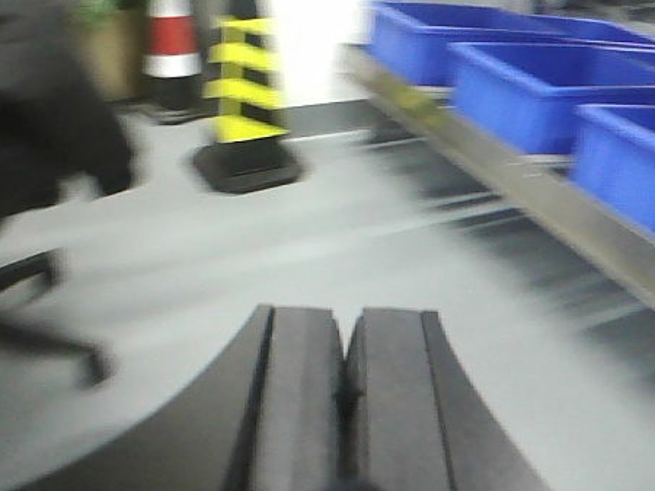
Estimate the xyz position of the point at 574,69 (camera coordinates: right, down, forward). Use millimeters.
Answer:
(628, -449, 1811)

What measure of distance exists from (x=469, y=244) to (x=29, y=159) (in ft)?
3.67

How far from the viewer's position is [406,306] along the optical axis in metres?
1.58

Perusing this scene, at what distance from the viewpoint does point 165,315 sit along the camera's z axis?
5.067 ft

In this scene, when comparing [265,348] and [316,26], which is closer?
[265,348]

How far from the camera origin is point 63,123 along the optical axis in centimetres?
104.7

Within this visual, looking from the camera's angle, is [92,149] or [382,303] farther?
[382,303]

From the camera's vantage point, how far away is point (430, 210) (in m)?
1.95

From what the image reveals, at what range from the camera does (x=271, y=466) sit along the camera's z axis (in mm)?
75

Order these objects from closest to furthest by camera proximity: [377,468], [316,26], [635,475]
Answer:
[377,468]
[635,475]
[316,26]

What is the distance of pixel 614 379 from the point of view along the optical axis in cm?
151.1

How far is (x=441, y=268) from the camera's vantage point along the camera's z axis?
67.14 inches

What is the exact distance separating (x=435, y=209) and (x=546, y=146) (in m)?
0.48

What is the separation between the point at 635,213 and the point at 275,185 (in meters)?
0.90

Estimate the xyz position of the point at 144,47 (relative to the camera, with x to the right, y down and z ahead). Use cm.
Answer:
(-53.5, -58.0, 207.8)

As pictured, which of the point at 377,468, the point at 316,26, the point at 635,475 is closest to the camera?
the point at 377,468

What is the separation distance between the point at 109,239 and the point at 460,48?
39.24 inches

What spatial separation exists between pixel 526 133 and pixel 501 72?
15.0cm

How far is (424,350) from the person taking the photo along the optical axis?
0.12 m

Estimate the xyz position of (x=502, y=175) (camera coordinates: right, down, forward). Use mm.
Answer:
(402, -161, 1639)

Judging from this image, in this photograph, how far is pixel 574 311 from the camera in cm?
172.7

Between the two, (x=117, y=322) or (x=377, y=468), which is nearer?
(x=377, y=468)

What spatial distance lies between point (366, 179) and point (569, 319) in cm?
64.9
